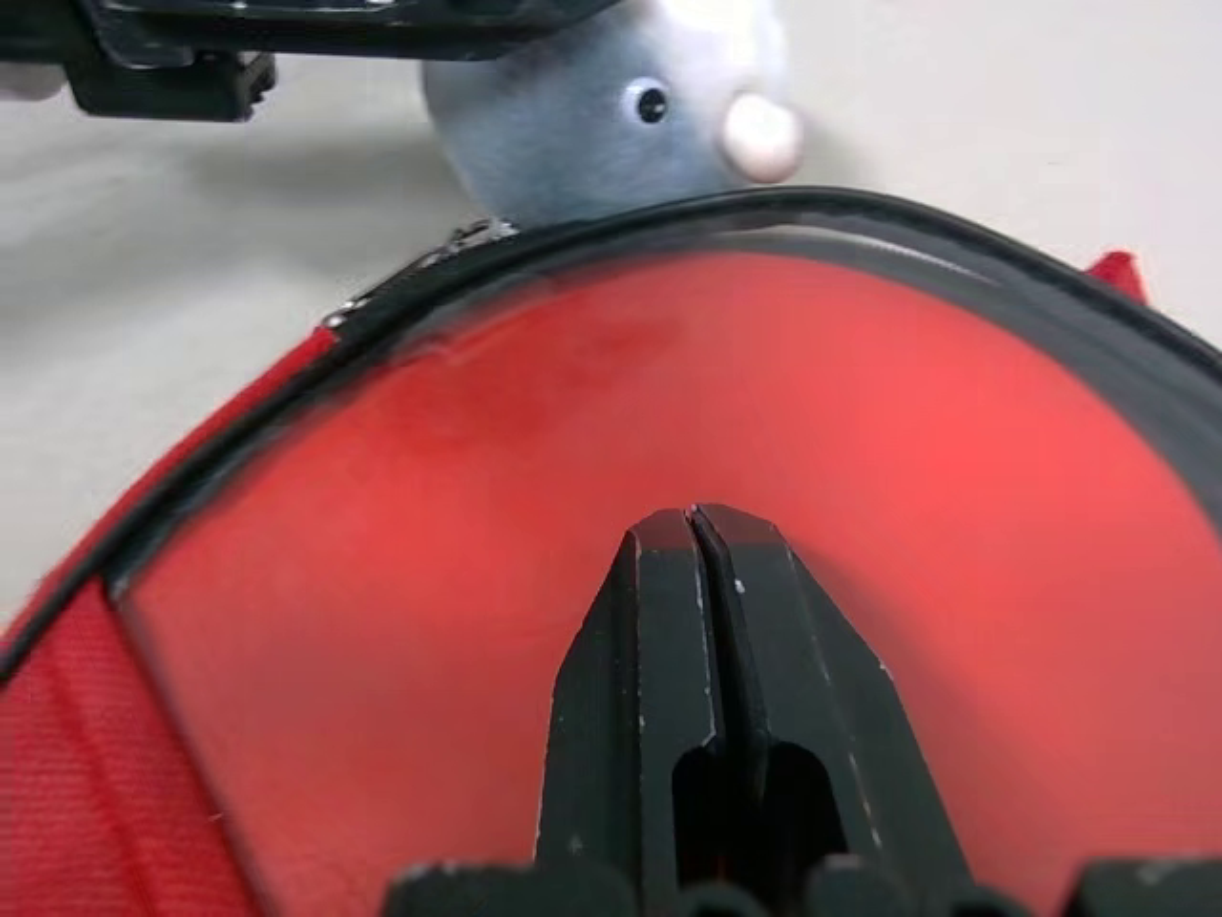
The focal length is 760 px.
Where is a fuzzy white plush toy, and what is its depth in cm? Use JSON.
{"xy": [655, 104], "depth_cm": 13.6}
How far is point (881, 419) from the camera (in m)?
0.12
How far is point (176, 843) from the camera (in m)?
0.09
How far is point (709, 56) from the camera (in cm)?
13.3
